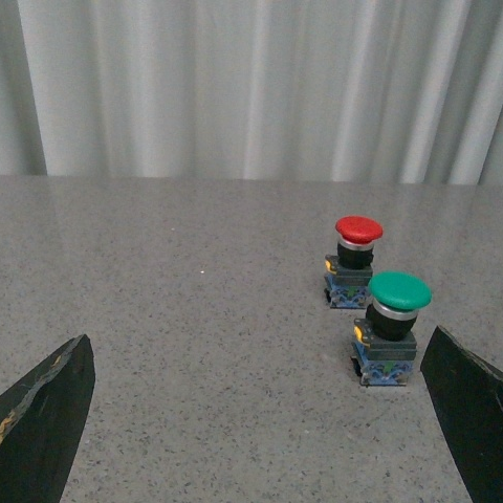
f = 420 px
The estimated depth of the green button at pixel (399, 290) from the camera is 260 mm.
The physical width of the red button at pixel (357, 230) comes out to 36 mm.
